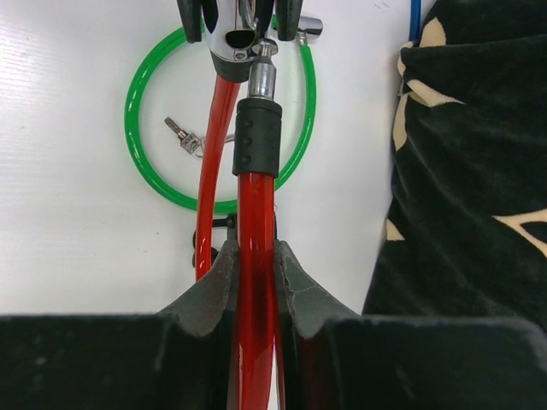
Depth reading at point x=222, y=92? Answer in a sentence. Point x=222, y=92 has a depth from the camera of 0.160 meters.
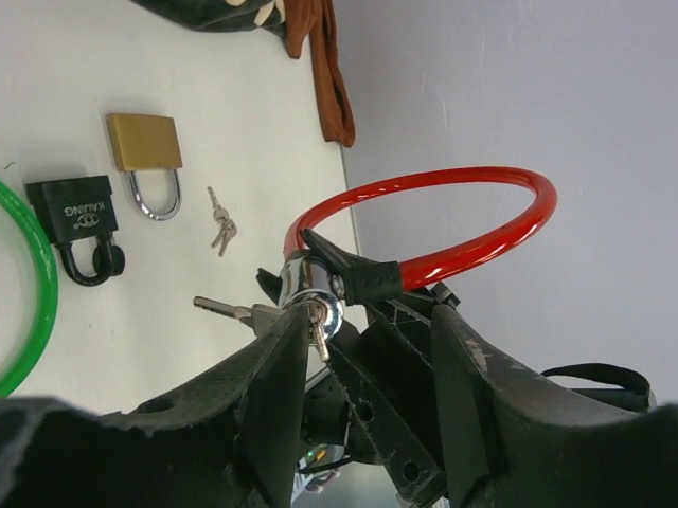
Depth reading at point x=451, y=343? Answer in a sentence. Point x=451, y=343 has a depth from the camera of 0.105 meters.
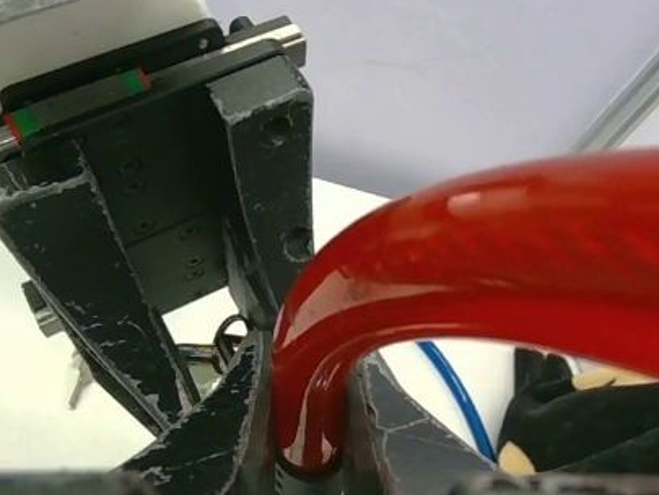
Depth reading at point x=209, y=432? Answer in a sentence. Point x=209, y=432 has a depth from the camera of 0.090 meters.
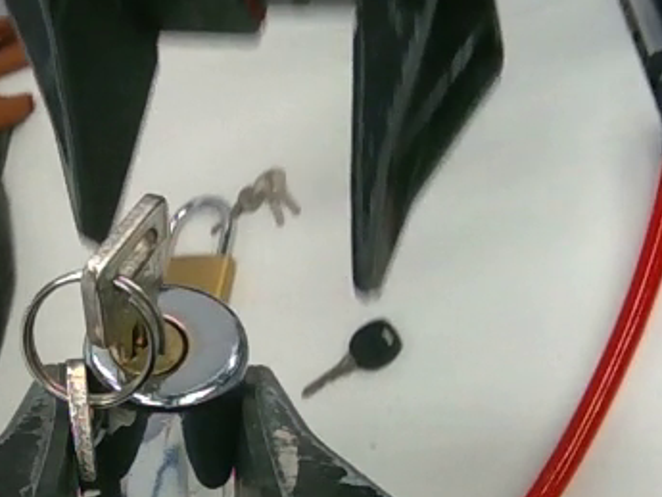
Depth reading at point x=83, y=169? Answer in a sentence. Point x=83, y=169 has a depth from the camera of 0.247 meters.
